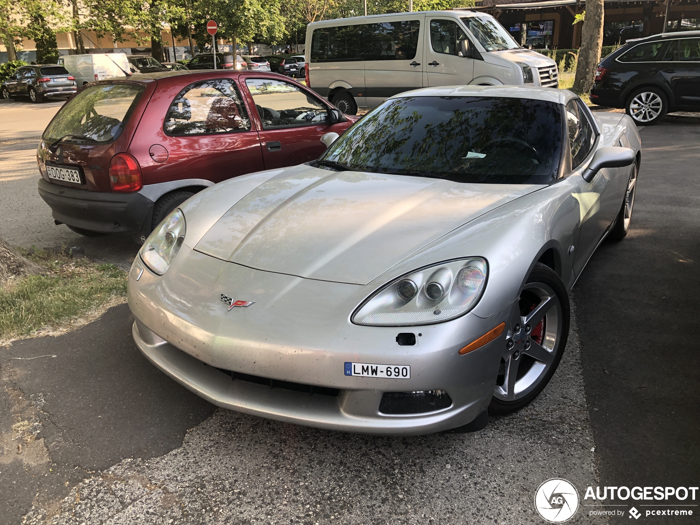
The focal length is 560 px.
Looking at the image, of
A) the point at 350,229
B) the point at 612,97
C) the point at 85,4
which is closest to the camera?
the point at 350,229

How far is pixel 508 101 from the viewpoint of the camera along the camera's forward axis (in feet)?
11.7

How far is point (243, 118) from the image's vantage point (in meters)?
5.21

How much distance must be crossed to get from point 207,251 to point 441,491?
60.1 inches

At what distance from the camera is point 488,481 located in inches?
89.0

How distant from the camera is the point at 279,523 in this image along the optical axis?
206 centimetres

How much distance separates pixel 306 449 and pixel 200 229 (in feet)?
4.09

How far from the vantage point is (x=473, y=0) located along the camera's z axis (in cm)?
4203

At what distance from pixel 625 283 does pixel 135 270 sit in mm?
3352

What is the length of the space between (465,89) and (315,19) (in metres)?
48.3

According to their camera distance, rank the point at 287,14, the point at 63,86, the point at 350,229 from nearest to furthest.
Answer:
the point at 350,229 < the point at 63,86 < the point at 287,14

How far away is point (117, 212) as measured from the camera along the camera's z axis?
4473 millimetres

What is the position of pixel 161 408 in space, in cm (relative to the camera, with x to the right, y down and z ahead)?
(-93, 72, 277)

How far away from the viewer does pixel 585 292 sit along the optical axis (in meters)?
4.03

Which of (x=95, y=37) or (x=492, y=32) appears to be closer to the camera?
(x=492, y=32)

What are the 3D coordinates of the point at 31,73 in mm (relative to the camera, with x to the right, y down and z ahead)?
(-13941, -8274, 24625)

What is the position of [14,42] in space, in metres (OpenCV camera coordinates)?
(-19.56, -12.86, 32.88)

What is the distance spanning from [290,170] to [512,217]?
1675 millimetres

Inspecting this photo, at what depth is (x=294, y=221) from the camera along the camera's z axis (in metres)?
2.83

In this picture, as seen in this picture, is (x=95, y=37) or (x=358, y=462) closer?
(x=358, y=462)

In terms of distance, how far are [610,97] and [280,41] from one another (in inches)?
1525

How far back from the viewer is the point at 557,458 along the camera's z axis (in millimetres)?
2375

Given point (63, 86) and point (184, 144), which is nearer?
point (184, 144)
